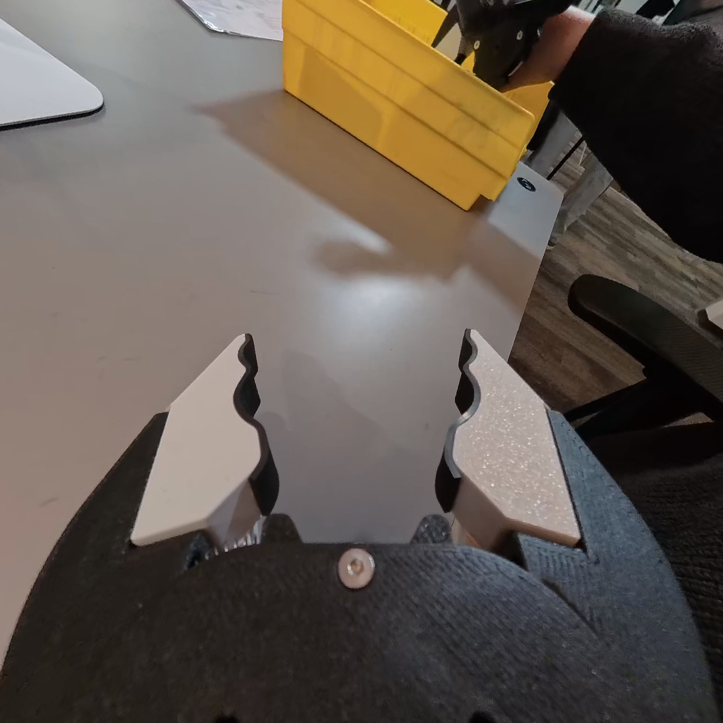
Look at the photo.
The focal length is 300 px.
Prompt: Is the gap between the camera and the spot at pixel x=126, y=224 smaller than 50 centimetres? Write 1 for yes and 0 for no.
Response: 1

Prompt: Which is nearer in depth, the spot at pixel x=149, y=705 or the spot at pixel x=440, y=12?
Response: the spot at pixel x=149, y=705

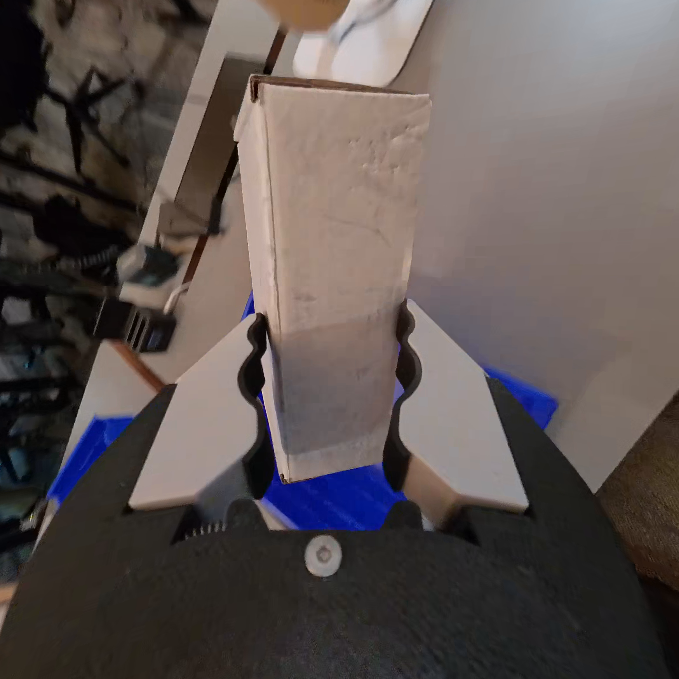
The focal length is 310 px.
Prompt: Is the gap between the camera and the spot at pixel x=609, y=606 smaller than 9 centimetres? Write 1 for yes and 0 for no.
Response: 1

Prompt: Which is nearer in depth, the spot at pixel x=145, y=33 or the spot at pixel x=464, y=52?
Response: the spot at pixel x=464, y=52

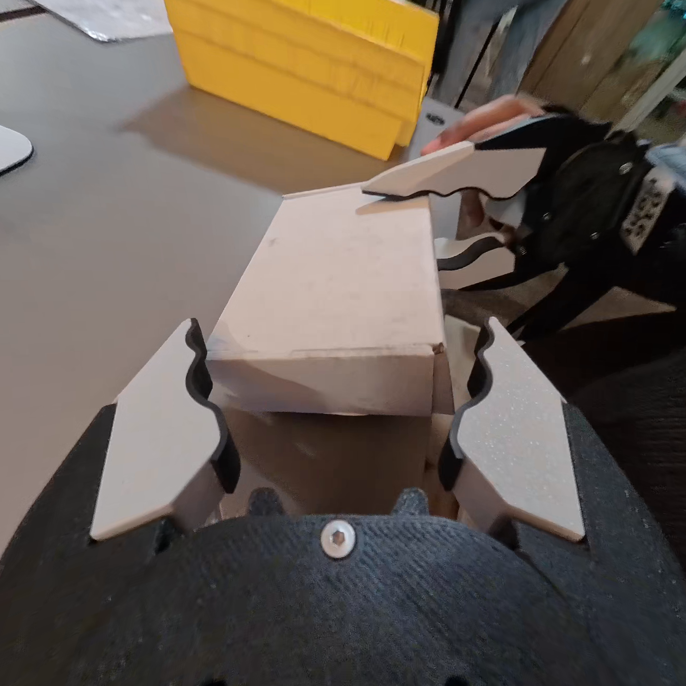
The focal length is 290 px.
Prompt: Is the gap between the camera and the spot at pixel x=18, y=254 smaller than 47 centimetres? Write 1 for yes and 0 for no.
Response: 1

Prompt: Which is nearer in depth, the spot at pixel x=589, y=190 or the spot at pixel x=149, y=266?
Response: the spot at pixel x=589, y=190

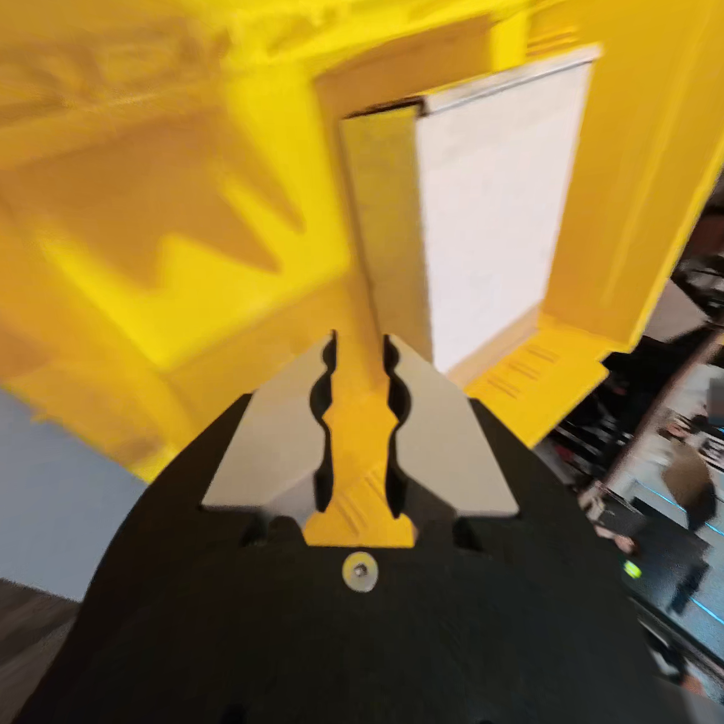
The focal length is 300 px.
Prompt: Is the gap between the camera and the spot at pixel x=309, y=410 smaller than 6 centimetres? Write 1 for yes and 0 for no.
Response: 0

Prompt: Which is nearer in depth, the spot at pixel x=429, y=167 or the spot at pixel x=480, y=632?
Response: the spot at pixel x=480, y=632

